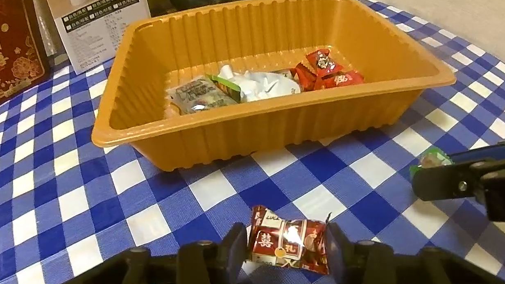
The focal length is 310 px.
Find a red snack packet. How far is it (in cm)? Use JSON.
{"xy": [279, 242], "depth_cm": 15.1}
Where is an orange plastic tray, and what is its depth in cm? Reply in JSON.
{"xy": [261, 33], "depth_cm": 34.5}
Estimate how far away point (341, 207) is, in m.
0.211
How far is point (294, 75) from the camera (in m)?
0.294
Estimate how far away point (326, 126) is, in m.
0.243
